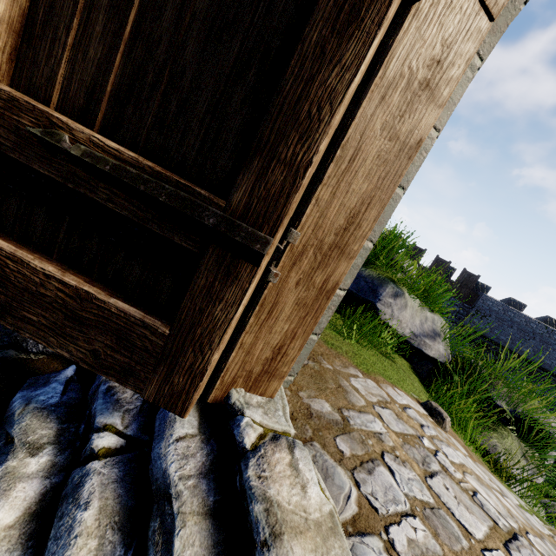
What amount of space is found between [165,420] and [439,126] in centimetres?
217

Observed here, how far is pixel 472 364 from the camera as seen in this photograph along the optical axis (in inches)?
189

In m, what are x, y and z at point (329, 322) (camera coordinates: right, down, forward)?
(0.72, 0.62, 3.87)

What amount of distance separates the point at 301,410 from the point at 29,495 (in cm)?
138

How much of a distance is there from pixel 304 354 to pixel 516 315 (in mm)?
23537

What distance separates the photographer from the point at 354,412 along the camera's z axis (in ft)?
6.75

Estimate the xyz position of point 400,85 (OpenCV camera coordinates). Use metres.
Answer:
(0.52, -0.82, 1.18)

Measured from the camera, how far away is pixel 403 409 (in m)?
2.54

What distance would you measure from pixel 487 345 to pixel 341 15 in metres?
25.0

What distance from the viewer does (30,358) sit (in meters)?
1.63

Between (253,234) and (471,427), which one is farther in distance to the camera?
(471,427)

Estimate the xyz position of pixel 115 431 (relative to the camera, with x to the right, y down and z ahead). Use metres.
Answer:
(-0.80, 0.75, 1.36)

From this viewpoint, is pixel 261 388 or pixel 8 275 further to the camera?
pixel 261 388

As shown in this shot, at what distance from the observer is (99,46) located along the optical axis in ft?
3.36

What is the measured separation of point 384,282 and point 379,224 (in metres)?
3.10

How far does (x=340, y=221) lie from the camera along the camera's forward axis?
4.43ft

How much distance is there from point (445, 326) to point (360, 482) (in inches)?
178

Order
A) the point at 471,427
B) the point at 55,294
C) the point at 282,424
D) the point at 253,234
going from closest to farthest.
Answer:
1. the point at 253,234
2. the point at 55,294
3. the point at 282,424
4. the point at 471,427

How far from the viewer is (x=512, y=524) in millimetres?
1815

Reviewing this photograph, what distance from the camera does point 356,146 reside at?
1223 mm

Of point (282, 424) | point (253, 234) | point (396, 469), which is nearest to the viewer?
point (253, 234)

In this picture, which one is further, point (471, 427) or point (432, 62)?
point (471, 427)

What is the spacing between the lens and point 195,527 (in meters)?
1.04
